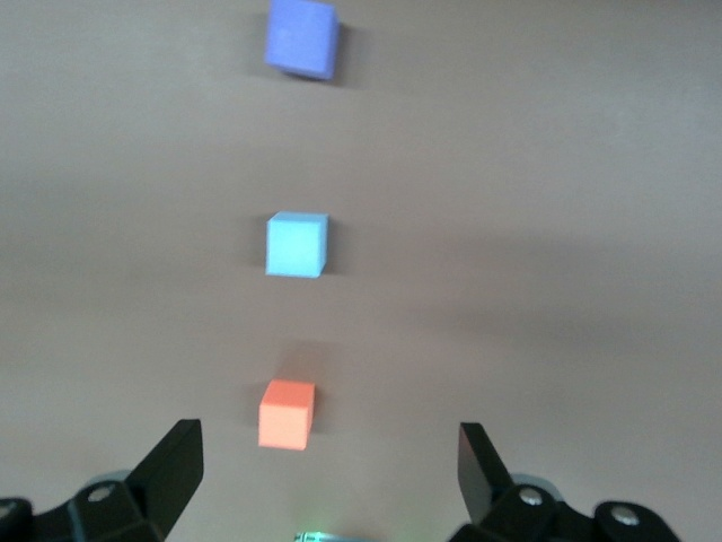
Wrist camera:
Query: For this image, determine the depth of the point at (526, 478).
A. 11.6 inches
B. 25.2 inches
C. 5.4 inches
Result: B. 25.2 inches
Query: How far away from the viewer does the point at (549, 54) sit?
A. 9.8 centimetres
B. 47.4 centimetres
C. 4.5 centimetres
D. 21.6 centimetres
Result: B. 47.4 centimetres
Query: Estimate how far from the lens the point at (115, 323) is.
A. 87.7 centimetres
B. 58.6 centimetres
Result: B. 58.6 centimetres
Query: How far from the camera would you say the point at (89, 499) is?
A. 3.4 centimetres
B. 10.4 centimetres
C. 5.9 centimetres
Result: B. 10.4 centimetres
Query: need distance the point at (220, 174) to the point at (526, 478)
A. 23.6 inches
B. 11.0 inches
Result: A. 23.6 inches
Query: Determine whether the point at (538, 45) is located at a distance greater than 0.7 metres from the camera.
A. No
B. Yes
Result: A. No
